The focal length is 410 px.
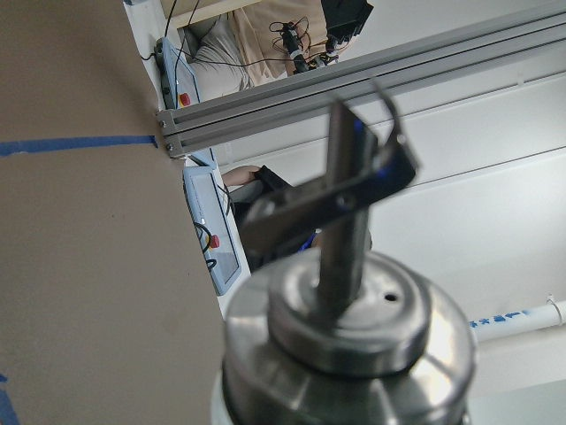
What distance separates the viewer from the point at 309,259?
0.177 m

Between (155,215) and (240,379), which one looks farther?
(155,215)

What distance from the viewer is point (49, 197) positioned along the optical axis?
0.314m

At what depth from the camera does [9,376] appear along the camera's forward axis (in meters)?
0.240

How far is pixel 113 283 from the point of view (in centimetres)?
37.0

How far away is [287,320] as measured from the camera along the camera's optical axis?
5.89 inches

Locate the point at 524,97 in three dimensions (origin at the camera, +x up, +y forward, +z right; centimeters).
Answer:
(67.5, 243.0, 144.3)

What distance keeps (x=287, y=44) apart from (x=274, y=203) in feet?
4.331

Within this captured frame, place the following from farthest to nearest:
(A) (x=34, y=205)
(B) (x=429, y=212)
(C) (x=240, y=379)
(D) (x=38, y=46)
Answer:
(B) (x=429, y=212) > (D) (x=38, y=46) > (A) (x=34, y=205) > (C) (x=240, y=379)

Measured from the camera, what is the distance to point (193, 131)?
56.4 centimetres

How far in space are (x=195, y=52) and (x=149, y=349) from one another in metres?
1.361

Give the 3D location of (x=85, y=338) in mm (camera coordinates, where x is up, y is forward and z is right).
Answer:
(-98, 314, -153)

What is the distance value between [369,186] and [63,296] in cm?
26.0

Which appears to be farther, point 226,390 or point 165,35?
point 165,35

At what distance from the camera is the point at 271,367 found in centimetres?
14.4

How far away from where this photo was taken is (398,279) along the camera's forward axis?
6.51 inches

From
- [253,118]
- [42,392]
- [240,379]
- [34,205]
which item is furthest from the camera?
[253,118]

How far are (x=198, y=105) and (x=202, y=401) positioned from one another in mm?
380

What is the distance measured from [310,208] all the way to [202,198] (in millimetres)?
826

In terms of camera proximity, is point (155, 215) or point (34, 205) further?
point (155, 215)

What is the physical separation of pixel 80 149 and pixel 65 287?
0.133m

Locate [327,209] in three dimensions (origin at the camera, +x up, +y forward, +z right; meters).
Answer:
(0.001, 0.149, 0.016)

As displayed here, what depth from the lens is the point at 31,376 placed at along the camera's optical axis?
255 mm
